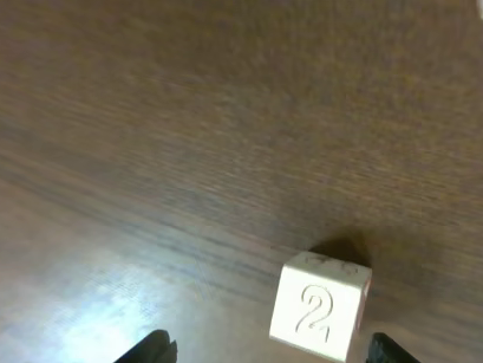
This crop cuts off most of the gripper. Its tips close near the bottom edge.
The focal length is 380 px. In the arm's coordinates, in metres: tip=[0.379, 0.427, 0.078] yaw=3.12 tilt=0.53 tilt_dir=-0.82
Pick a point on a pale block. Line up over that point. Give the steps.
Pale block: at (324, 284)
Going straight down, the gripper lands at: (317, 299)
Error right in the picture ~ 0.003 m
Error up in the picture ~ 0.005 m
Picture right, in the arm's axes = (cos(yaw), sin(yaw)) = (cos(3.12), sin(3.12)) = (-1.000, 0.022)
Picture up, in the arm's axes = (-sin(yaw), cos(yaw)) = (-0.022, -1.000)
Move = error right * picture right + error up * picture up = 0.003 * (-1.000, 0.022) + 0.005 * (-0.022, -1.000) = (-0.003, -0.005) m
Goal = tip + move = (0.379, 0.427) + (-0.003, -0.005) = (0.376, 0.422) m
Distance to move = sqrt((-0.003)**2 + (-0.005)**2) = 0.006 m
Lined up before the move (within 0.02 m)? 0.006 < 0.02, so yes
